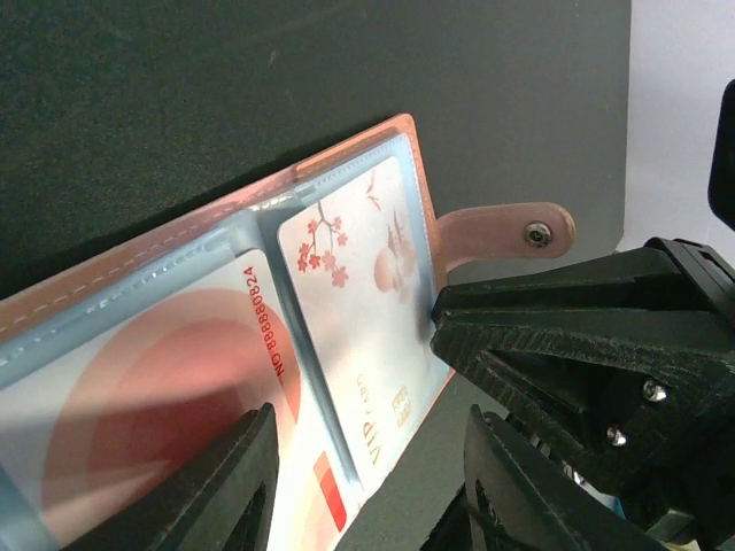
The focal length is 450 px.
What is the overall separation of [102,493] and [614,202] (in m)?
0.547

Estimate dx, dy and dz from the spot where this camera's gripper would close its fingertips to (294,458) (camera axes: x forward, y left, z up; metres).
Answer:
(0.009, 0.018, -0.009)

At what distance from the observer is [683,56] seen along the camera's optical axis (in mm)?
508

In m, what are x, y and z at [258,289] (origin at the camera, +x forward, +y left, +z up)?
(0.093, 0.023, -0.002)

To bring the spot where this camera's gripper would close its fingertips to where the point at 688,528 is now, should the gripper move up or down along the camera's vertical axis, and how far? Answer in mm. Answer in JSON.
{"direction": "down", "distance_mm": 40}

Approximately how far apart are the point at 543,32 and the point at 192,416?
0.276 meters

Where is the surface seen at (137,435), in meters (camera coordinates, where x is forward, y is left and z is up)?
(0.073, 0.038, -0.026)

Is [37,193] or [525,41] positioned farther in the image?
[525,41]

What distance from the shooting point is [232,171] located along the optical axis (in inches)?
3.82

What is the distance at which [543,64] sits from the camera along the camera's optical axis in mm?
262

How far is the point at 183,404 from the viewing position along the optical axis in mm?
80

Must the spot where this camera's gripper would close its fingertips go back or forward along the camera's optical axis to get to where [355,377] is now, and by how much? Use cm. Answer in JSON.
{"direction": "forward", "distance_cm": 2.7}

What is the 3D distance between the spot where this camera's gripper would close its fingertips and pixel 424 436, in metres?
0.089

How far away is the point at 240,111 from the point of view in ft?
0.320

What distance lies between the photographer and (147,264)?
0.076m

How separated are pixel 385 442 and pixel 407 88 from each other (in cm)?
11.4

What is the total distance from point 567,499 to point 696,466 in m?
0.108

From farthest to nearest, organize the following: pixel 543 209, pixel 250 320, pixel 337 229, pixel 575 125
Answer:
pixel 575 125 → pixel 543 209 → pixel 337 229 → pixel 250 320

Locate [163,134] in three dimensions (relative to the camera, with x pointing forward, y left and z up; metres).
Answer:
(0.084, 0.039, 0.027)

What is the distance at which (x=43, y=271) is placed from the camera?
7.0cm

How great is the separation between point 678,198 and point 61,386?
68.5 cm

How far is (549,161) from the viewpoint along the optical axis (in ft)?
0.935

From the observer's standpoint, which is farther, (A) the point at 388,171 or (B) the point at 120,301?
(A) the point at 388,171

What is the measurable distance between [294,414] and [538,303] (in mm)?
91

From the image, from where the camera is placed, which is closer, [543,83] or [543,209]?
[543,209]

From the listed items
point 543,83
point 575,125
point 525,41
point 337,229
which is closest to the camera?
point 337,229

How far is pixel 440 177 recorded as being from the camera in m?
0.171
